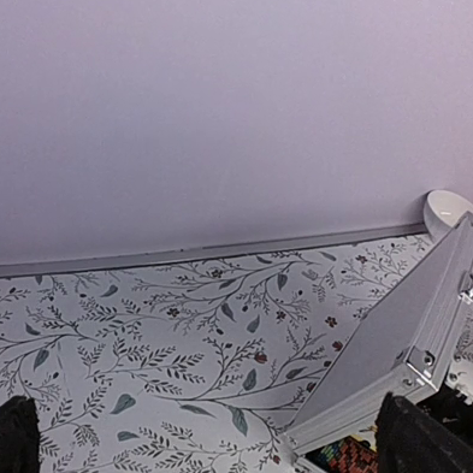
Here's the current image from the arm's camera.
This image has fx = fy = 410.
> What is the separation between the fingertips and the case lid?
[A] 0.117 m
[B] 0.199 m
[B]
